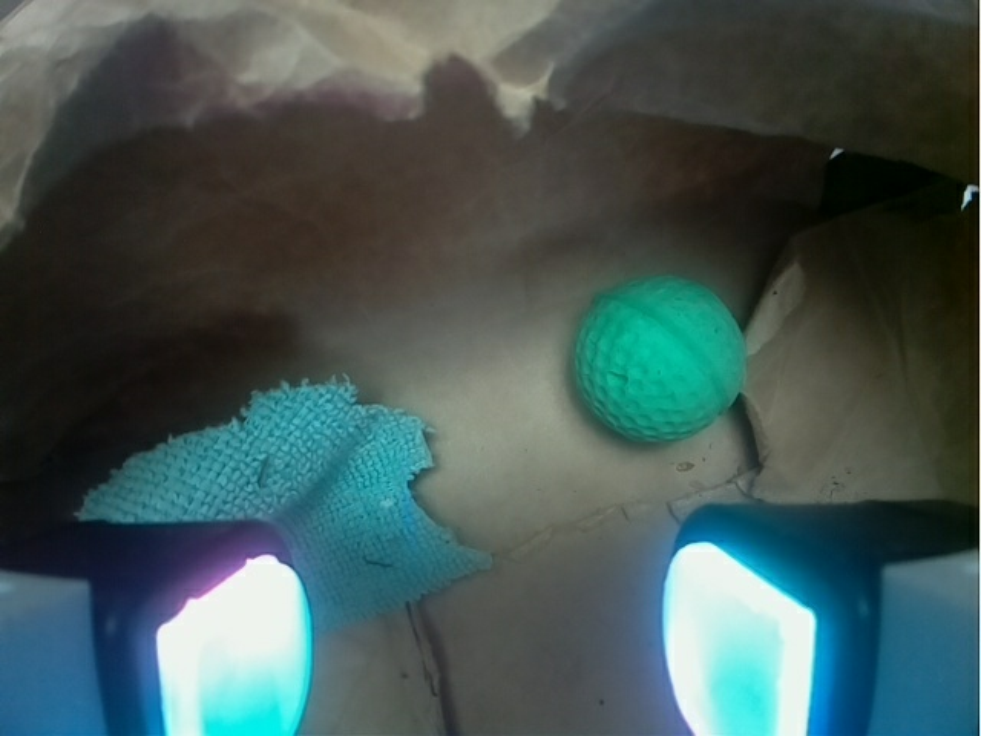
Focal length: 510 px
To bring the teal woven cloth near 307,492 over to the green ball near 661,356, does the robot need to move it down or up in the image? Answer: up
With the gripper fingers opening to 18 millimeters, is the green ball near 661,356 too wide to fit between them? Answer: yes
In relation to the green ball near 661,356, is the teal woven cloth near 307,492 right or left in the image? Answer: left
